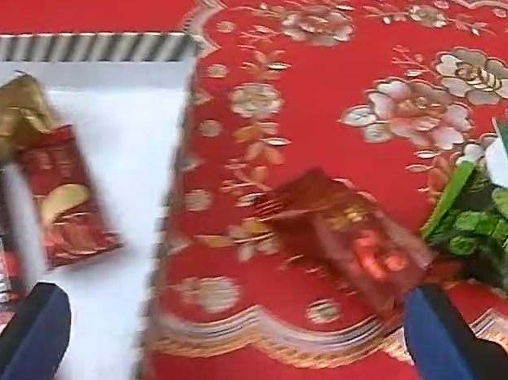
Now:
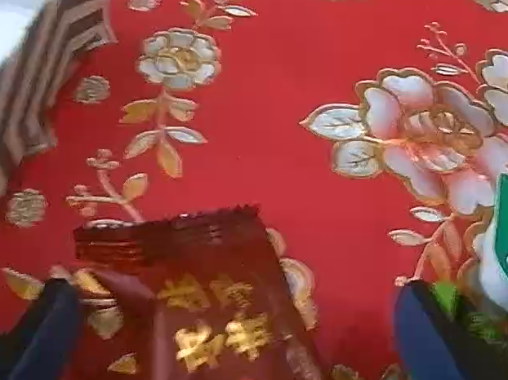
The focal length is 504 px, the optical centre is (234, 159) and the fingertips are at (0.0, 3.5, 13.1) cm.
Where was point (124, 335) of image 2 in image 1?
[285, 249]
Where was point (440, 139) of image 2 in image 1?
[420, 113]
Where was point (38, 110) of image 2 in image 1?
[186, 145]
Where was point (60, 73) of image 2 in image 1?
[191, 121]
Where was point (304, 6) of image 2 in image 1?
[317, 54]
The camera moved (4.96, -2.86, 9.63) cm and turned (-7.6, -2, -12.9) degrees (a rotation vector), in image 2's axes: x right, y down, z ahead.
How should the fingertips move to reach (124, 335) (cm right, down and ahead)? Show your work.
In image 1: (285, 249)
Lens distortion: noticeable, but triangulation still works here
Corrected for the turn = (285, 249) rotated by (7.6, 2, 12.9) degrees = (288, 193)
Shift in x = 288 - 124 = 164 px
Pixels from centre = 288 - 234 = 54 px
Depth = (focal length × move right - pixels from centre × move ahead) / shift = (504 × 4.96 - 54 × 9.63) / 164 = (2499.84 - 520.02) / 164 = 1979.82 / 164 = 12.1 cm
Right of the camera ≈ -2.8 cm
Down from the camera ≈ 4.5 cm
From the fingertips = (right, down, depth) - fingertips = (-2.8, 4.5, 12.1) - (0.0, 3.5, 13.1) = (-2.8, 1.0, -1.0) cm
Is that point where the fingertips would close? maybe
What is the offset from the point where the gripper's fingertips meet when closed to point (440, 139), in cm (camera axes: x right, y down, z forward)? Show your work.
In image 1: (420, 113)
Lens distortion: noticeable, but triangulation still works here
Corrected for the turn = (420, 113) rotated by (7.6, 2, 12.9) degrees = (457, 90)
Shift in y = 90 - 139 = -49 px
Pixels from centre = 90 - 159 = -69 px
Depth = (focal length × move down - pixels from centre × move ahead) / shift = (504 × (-2.86) - (-69) × 9.63) / (-49) = (-1441.44 - (-664.47)) / (-49) = -776.97 / (-49) = 15.9 cm
Right of the camera ≈ 6.9 cm
Down from the camera ≈ -0.7 cm
From the fingertips = (right, down, depth) - fingertips = (6.9, -0.7, 15.9) - (0.0, 3.5, 13.1) = (6.9, -4.2, 2.8) cm
Is that point where the fingertips would close? no
